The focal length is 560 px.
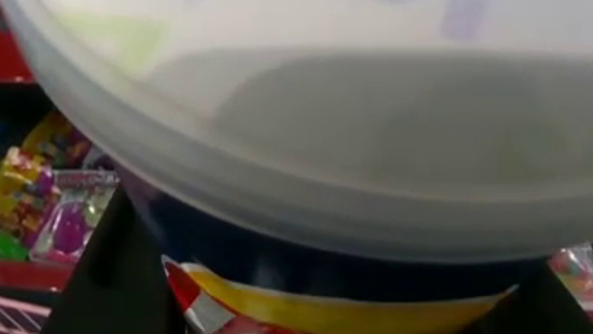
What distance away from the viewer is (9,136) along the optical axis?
83.6 cm

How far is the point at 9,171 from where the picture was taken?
792 mm

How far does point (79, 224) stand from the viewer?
0.740 m

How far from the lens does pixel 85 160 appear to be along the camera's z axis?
0.811 metres

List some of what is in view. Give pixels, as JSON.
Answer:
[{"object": "white-lidded can", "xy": [389, 28]}]

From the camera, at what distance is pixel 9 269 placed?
0.730m

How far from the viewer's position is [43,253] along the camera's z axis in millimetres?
730
